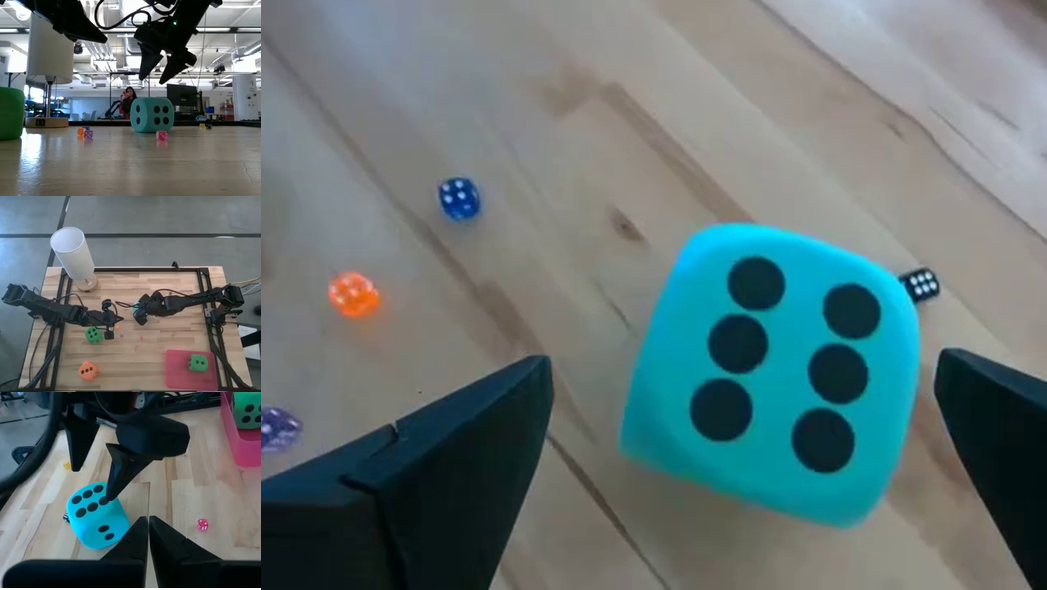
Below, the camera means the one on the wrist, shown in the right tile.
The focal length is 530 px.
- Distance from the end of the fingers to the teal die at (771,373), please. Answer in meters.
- 0.041 meters
